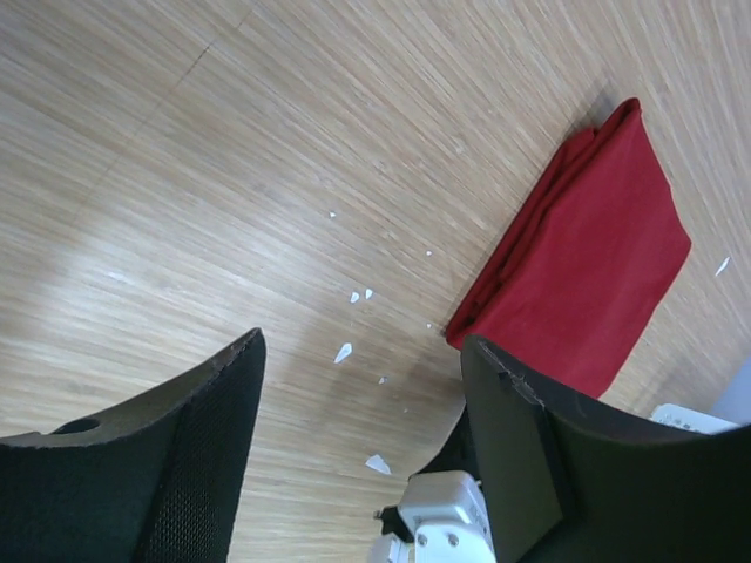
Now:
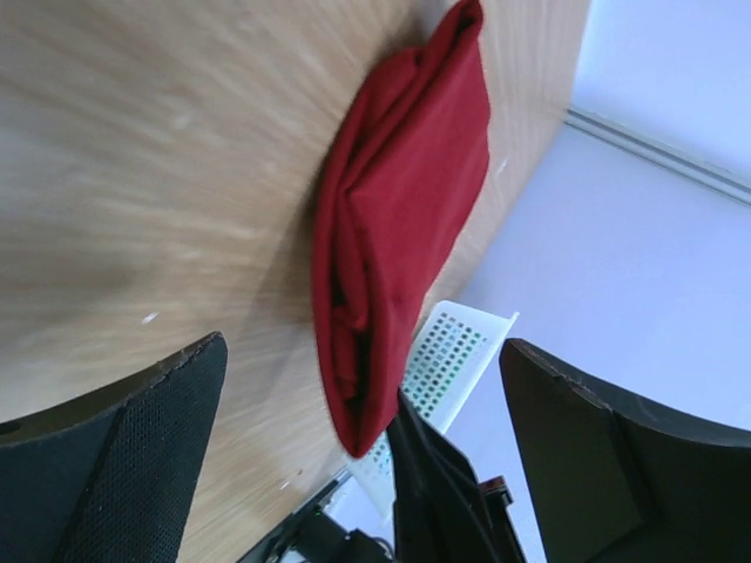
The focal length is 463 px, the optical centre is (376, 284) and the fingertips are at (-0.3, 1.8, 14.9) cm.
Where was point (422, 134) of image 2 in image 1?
[596, 176]
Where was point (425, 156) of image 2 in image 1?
[603, 197]
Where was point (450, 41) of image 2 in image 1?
[617, 122]
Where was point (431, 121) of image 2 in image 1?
[603, 168]
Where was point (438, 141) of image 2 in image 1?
[614, 189]
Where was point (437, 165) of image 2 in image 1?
[615, 209]
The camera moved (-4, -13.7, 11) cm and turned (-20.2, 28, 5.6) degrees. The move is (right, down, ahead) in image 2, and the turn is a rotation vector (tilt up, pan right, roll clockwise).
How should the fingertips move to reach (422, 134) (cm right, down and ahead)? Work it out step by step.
Match in image 1: (596, 176)
Lens distortion: small
With the camera's turn undone = (596, 176) rotated by (20.2, -28, -5.6) degrees = (347, -12)
Parallax in y = -12 - 134 = -146 px
Pixels from centre = -12 - 284 = -296 px
Depth = (focal length * move down - pixels from centre * move ahead) / parallax = (463 * (-13.7) - (-296) * 11) / (-146) = (-6343.1 - (-3256)) / (-146) = -3087.1 / (-146) = 21.1 cm
Right of the camera = (x - centre x) * depth / focal length = (422 - 376) * 21.1 / 463 = 2.1 cm
Down from the camera = (y - centre y) * depth / focal length = (134 - 284) * 21.1 / 463 = -6.8 cm
From the fingertips = (right, down, depth) - fingertips = (2.1, -6.8, 21.1) - (-0.3, 1.8, 14.9) = (2.4, -8.6, 6.2) cm
Between the fingers? no
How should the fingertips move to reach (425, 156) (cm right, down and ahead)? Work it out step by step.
Match in image 1: (603, 197)
Lens distortion: small
With the camera's turn undone = (603, 197) rotated by (20.2, -28, -5.6) degrees = (354, 13)
Parallax in y = 13 - 156 = -143 px
Pixels from centre = 13 - 284 = -271 px
Depth = (focal length * move down - pixels from centre * move ahead) / parallax = (463 * (-13.7) - (-271) * 11) / (-143) = (-6343.1 - (-2981)) / (-143) = -3362.1 / (-143) = 23.5 cm
Right of the camera = (x - centre x) * depth / focal length = (425 - 376) * 23.5 / 463 = 2.5 cm
Down from the camera = (y - centre y) * depth / focal length = (156 - 284) * 23.5 / 463 = -6.5 cm
From the fingertips = (right, down, depth) - fingertips = (2.5, -6.5, 23.5) - (-0.3, 1.8, 14.9) = (2.8, -8.3, 8.6) cm
Between the fingers? no
